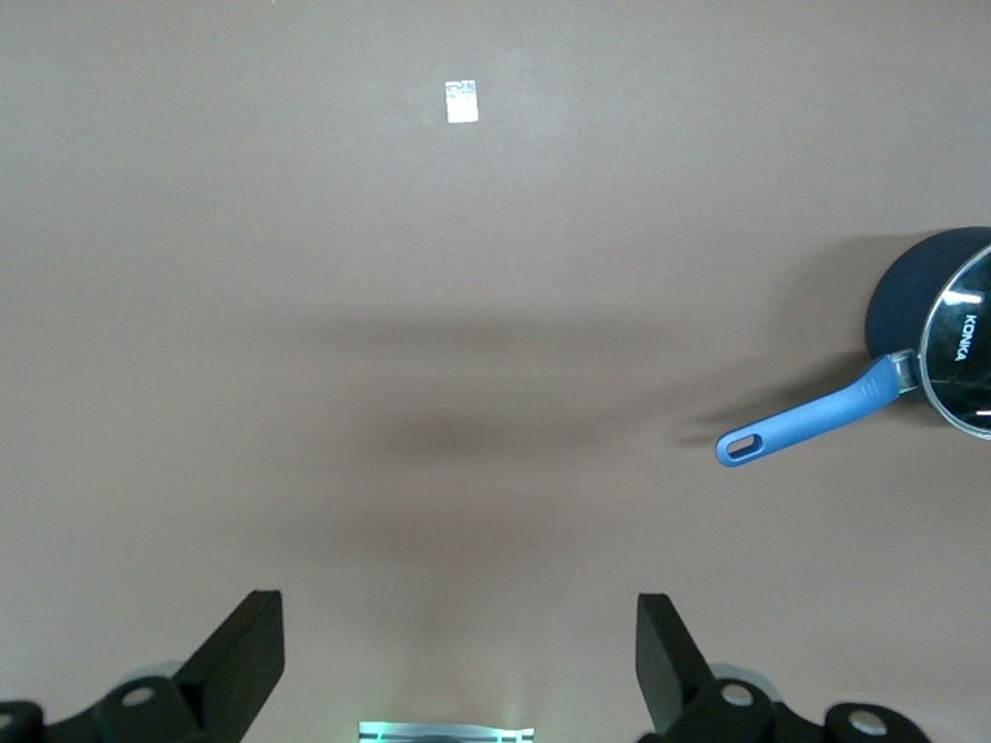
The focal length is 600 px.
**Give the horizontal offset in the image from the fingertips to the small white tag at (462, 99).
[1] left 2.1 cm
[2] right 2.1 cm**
[1] left 2.1 cm

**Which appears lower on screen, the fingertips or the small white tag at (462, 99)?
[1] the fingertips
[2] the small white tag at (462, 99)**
[1] the fingertips

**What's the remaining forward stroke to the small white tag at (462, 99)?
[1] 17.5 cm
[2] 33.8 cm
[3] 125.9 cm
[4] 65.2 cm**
[2] 33.8 cm

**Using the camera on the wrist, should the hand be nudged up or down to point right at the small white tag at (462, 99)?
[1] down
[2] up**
[2] up

